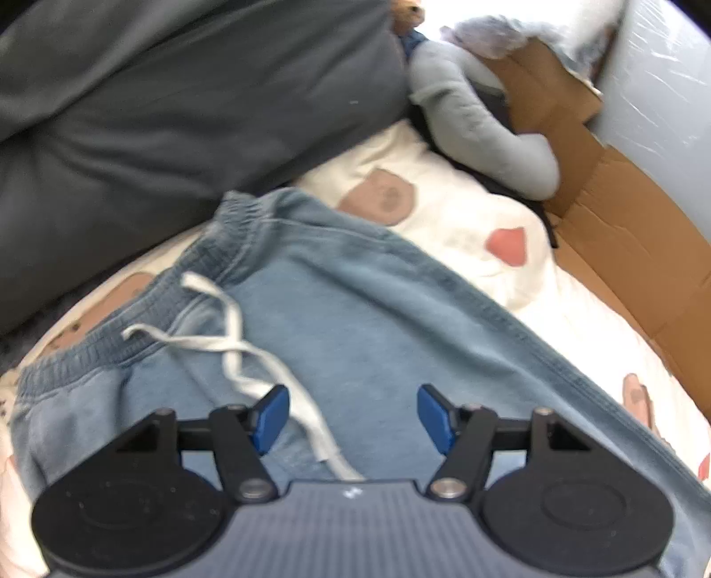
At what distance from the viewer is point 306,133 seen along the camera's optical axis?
0.358 metres

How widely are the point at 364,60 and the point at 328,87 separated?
0.076 metres

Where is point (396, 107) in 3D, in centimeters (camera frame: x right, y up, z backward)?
(6.0, 29.0, -39.0)

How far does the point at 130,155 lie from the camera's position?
0.247 metres

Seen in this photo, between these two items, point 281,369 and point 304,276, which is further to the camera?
point 304,276

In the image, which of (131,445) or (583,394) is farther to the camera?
(583,394)

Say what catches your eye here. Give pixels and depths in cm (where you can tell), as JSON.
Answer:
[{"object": "pants", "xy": [356, 311], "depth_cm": 31.8}, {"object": "white string", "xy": [236, 351]}, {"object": "bed", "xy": [467, 214], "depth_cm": 38.6}, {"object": "dark pillow", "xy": [178, 111], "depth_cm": 25.6}]

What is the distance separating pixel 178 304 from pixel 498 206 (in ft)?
1.304

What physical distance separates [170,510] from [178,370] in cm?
24.1

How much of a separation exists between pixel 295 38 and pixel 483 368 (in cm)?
41.5

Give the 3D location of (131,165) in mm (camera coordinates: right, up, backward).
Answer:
(-220, 154, -254)

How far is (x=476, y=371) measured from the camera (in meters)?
0.308

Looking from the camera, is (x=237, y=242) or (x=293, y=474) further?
(x=237, y=242)

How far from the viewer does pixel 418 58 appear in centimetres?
36.6

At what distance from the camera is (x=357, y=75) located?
1.127 ft

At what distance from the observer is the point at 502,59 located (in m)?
0.437

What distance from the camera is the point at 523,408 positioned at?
294 mm

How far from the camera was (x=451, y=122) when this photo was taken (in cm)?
37.9
